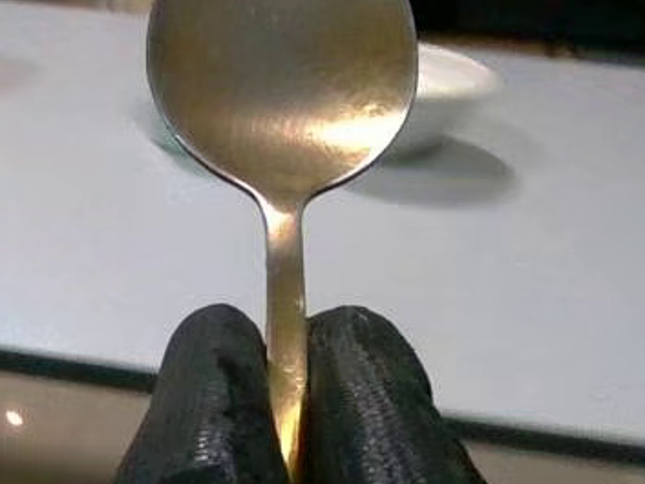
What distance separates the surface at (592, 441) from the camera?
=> about 12.2 inches
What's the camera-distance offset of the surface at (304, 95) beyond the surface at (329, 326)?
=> about 0.9 inches
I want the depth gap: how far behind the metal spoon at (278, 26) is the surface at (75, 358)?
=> about 6.9 inches
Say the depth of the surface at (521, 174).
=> about 21.8 inches
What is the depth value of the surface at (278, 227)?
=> about 4.6 inches
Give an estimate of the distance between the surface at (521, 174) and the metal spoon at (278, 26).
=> about 17.9 inches
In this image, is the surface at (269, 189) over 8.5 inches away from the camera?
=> nope
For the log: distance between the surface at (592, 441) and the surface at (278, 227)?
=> about 9.4 inches
